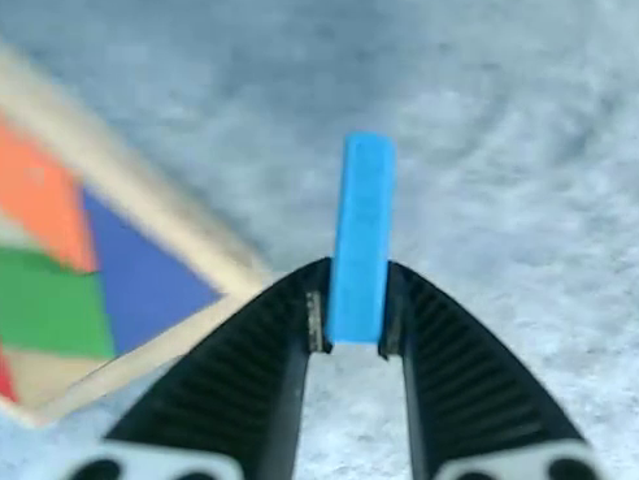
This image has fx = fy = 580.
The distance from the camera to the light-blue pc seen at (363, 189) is 4 in.
